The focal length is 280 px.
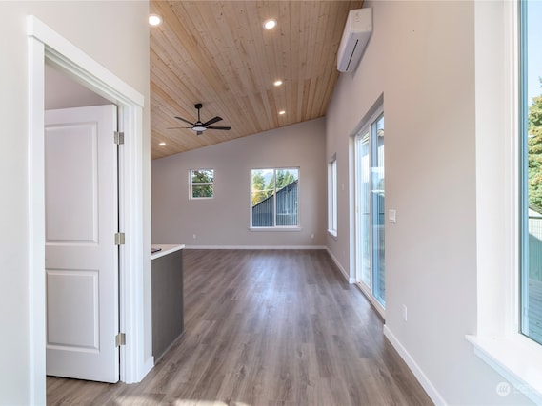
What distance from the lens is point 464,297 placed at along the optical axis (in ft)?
4.83

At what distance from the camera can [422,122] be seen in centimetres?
191

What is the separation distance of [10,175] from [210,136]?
6429 mm

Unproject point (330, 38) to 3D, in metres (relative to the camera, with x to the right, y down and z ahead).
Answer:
(0.79, -2.22, 3.81)

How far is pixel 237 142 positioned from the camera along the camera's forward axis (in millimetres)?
8034

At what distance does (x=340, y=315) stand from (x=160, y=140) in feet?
18.2

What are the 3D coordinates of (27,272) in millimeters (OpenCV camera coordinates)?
(-1026, 292, 1148)

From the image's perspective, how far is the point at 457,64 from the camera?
1.49 meters

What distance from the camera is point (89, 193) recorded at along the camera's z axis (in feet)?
6.30

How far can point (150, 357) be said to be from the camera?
81.7 inches

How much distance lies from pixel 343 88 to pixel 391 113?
262 centimetres

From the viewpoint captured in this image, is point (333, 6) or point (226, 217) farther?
point (226, 217)

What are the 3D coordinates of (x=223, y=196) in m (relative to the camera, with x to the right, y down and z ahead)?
(-1.39, -0.19, 8.11)

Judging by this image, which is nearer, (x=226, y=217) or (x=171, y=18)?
(x=171, y=18)

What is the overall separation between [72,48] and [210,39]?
7.20ft

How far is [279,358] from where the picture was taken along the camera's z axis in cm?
224

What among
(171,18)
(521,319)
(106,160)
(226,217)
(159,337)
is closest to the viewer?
(521,319)

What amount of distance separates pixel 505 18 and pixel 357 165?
10.0 ft

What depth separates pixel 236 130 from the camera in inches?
287

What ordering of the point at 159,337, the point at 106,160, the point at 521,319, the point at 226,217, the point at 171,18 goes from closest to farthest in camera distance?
the point at 521,319, the point at 106,160, the point at 159,337, the point at 171,18, the point at 226,217

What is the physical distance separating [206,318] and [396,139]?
8.57 feet

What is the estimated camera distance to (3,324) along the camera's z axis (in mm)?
1050

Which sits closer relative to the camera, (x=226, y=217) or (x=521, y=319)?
(x=521, y=319)
